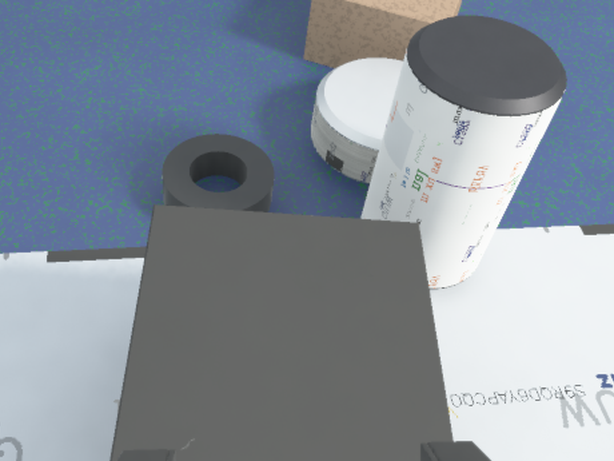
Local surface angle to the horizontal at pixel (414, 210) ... 90 degrees
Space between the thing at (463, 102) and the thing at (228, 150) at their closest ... 5.0 cm
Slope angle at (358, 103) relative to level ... 0 degrees
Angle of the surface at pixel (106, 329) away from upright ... 90 degrees
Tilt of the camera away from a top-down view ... 42 degrees
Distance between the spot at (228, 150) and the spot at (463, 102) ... 15.5 cm
